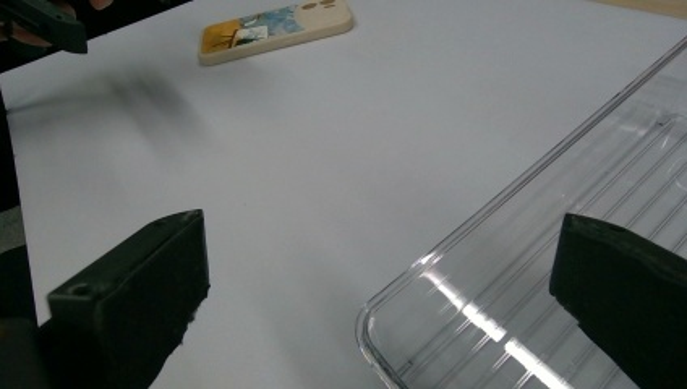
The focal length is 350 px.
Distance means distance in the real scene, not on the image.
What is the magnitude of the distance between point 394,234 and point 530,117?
0.431 ft

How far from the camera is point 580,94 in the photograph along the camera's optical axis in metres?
0.25

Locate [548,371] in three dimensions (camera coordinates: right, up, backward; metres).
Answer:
(0.086, -0.074, -0.146)

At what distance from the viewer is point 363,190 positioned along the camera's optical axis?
0.741 ft

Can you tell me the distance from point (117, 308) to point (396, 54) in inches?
12.30

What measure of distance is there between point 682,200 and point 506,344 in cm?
12.6

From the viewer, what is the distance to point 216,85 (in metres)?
0.34

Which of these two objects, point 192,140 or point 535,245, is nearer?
point 535,245

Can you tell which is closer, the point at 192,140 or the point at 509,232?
the point at 509,232

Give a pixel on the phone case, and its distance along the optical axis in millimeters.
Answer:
(276, 28), 379 millimeters

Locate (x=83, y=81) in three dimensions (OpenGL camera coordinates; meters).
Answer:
(-0.298, 0.129, -0.402)

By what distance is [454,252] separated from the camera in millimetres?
188

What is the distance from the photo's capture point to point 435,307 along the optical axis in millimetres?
171

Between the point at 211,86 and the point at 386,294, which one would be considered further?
the point at 211,86

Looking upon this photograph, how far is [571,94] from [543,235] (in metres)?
0.13

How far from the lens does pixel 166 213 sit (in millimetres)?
246

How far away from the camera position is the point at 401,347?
0.533 feet

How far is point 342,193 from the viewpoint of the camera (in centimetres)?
22.7
